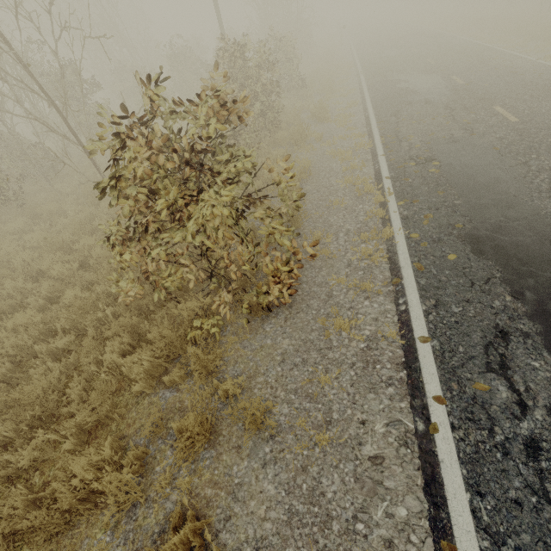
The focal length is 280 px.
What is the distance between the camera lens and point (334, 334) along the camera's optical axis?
13.6 feet

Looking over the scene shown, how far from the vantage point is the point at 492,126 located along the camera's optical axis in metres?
7.79

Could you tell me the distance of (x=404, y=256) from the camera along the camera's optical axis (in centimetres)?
486

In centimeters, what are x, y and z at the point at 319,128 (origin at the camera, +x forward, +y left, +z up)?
(1116, -180, 595)

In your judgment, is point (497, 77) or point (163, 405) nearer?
point (163, 405)

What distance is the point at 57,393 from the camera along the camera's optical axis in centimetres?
430

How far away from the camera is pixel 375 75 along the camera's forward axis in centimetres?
1548

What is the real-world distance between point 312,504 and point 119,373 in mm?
3524

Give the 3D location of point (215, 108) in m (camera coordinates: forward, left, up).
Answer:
(3.94, 0.86, 2.39)

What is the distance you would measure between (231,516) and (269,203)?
5.82m

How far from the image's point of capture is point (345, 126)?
10836mm

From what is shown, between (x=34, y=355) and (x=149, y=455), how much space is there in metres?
3.52

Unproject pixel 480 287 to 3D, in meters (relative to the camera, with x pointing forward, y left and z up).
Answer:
(4.02, -3.00, -0.18)

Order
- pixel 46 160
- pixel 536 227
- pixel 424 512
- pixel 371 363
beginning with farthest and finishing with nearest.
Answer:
pixel 46 160
pixel 536 227
pixel 371 363
pixel 424 512

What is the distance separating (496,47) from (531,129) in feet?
43.7

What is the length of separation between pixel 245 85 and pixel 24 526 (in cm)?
1226

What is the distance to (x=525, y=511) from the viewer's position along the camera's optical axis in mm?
2346

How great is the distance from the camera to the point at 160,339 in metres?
4.52

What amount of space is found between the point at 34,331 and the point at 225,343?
12.2 feet

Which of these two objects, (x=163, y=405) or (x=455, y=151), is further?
(x=455, y=151)

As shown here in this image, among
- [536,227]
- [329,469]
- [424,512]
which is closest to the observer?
[424,512]

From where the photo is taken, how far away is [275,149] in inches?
416

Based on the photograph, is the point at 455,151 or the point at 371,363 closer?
the point at 371,363
